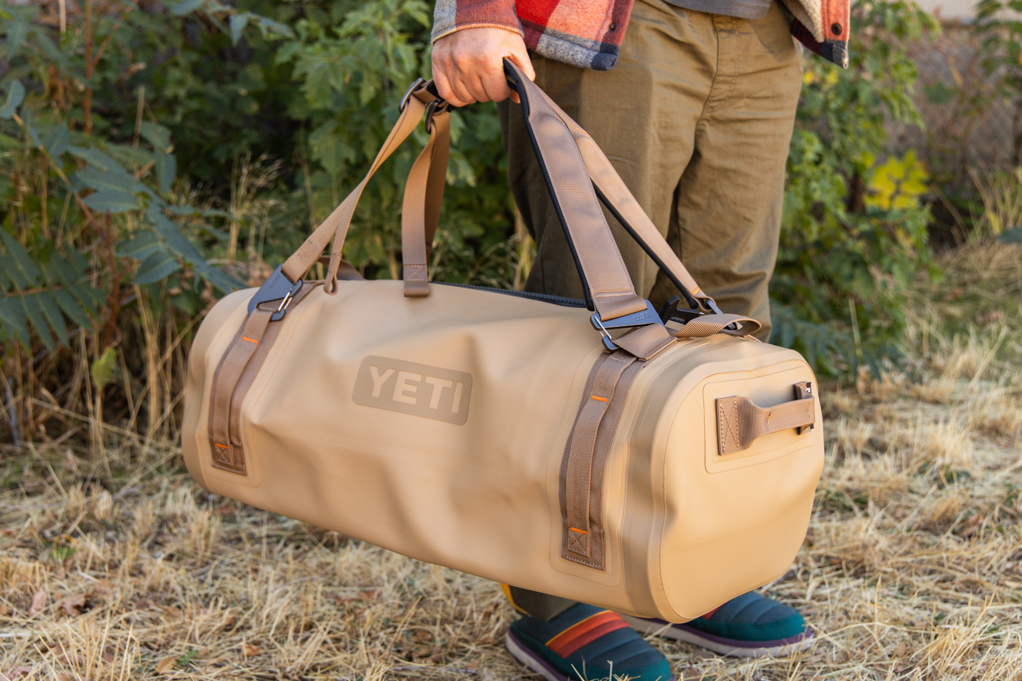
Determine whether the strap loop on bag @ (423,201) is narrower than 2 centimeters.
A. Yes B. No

B

